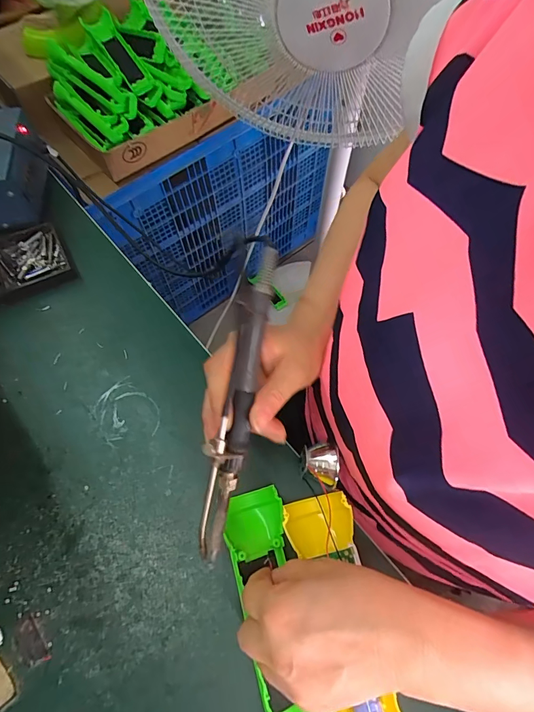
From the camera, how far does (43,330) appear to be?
373mm

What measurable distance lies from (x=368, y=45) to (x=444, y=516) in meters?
0.406

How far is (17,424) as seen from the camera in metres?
0.335

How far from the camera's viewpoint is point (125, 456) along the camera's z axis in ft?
1.066

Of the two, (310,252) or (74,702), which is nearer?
(74,702)

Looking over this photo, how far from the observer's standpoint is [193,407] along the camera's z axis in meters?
0.345

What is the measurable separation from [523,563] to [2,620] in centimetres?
34.2

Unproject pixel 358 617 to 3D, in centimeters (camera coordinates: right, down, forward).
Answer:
(4.8, 13.7, 19.7)

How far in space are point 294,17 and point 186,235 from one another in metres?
0.602

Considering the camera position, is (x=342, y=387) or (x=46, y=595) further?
(x=46, y=595)

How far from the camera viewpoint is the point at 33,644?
0.875ft

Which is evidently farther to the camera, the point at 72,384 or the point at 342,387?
the point at 72,384

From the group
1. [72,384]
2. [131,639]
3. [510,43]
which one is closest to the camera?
[510,43]

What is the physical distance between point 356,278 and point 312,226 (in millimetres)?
1154

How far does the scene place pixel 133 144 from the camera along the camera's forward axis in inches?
25.47

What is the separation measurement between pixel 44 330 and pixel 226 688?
0.341 meters

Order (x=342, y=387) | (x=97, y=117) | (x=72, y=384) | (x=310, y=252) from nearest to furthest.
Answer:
(x=342, y=387), (x=72, y=384), (x=97, y=117), (x=310, y=252)

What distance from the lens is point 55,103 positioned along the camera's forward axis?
67.6 centimetres

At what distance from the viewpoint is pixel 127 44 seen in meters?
0.645

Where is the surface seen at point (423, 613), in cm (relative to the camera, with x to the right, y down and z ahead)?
(8.1, 13.3, 19.4)

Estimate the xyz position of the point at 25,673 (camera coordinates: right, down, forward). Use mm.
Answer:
(-167, 220, 260)

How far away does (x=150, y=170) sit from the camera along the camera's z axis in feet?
2.344
